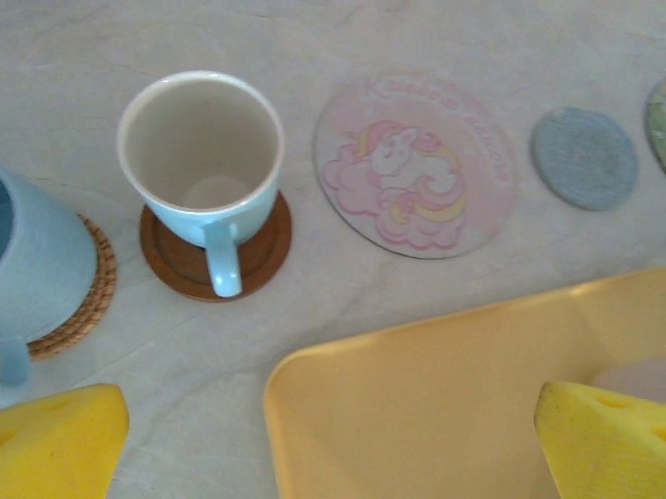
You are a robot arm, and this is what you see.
gripper has to go right for the round brown coaster @ column 261, row 255? (yes/no)
no
How far does the grey-blue coaster @ column 583, row 158 sit from the gripper fingertips (centimeters)? Just the number.
38.9
Looking at this frame, should the TCP go left to align with the yellow tray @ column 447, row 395? (yes/no)
no
how far sideways is the woven coaster @ column 88, row 301 from the tool tip
In centimeters, please. Just the number. Count left as positive.
16.2
Is the gripper pointing at the pink unicorn coaster @ column 416, row 167 tightly enough, meaning within 4cm? (yes/no)
no
Distance from the end of the fingers to the light blue cup, please. In centimeters, please. Just the number.
23.6
